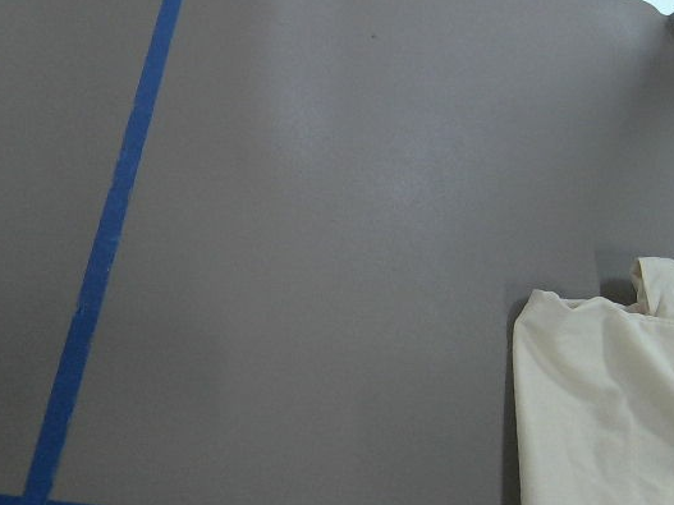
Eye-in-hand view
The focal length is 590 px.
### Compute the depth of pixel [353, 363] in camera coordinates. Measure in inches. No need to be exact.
11 inches

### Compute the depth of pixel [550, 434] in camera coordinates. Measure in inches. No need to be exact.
12 inches

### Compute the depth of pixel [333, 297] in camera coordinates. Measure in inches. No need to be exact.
11 inches

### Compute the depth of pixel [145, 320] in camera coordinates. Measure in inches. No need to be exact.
10 inches

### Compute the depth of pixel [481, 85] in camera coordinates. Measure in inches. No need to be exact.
15 inches

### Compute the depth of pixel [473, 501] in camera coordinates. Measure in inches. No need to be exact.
11 inches

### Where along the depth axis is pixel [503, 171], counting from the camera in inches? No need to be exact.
14 inches

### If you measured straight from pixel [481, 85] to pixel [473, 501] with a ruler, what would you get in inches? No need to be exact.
10 inches

